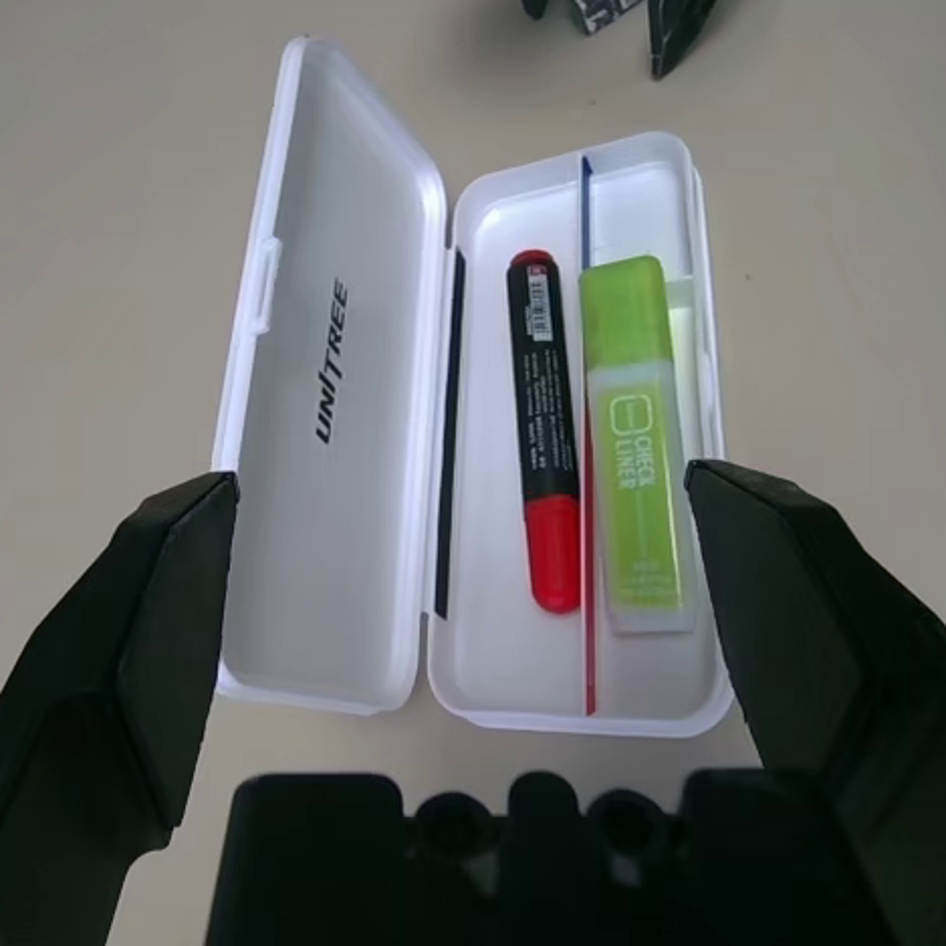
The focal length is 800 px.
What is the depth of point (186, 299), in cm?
36.6
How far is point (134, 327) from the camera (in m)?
0.375
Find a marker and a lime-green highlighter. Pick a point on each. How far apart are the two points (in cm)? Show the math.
Marker: pixel (545, 434), depth ≈ 24.8 cm
Lime-green highlighter: pixel (632, 442), depth ≈ 23.1 cm
Difference in the image plane ≈ 2.2 cm
Depth difference = 24.8 - 23.1 = 1.7 cm
Straight-line distance = √(difference in the image plane² + depth difference²) = √(2.2² + 1.7²) = 2.8 cm
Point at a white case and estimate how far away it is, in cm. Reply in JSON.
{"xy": [333, 404], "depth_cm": 23.6}
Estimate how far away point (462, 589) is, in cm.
25.2
